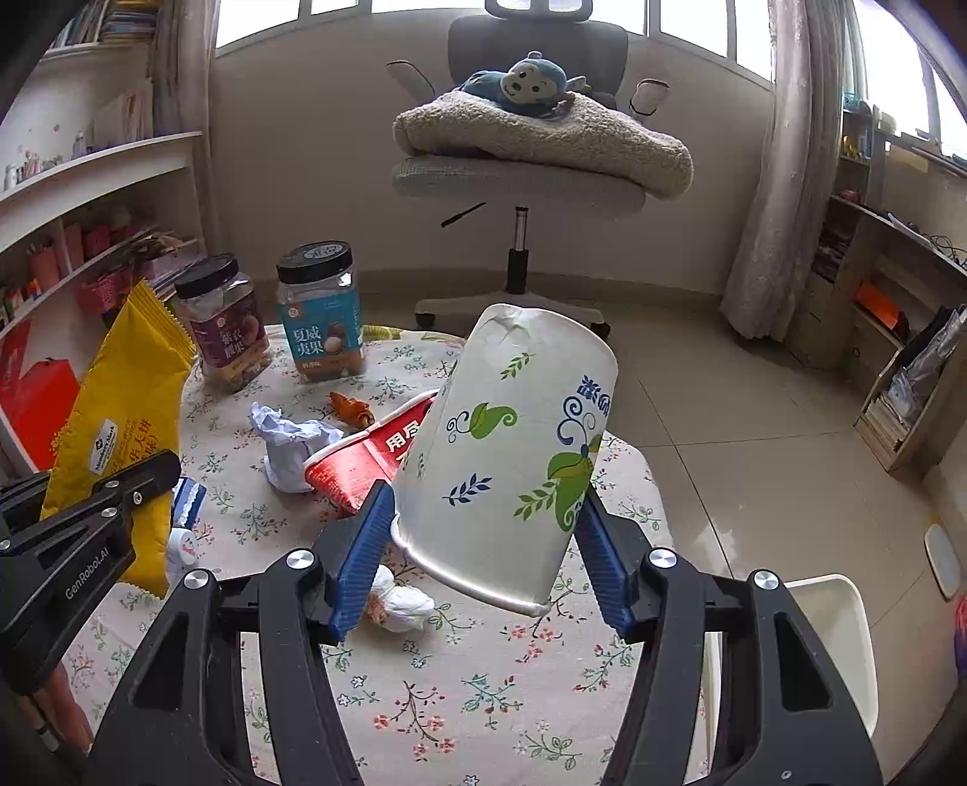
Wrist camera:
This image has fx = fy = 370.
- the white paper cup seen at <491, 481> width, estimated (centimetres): 5.4
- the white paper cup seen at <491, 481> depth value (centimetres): 9.6
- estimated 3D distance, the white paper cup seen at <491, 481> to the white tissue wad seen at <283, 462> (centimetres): 28.0
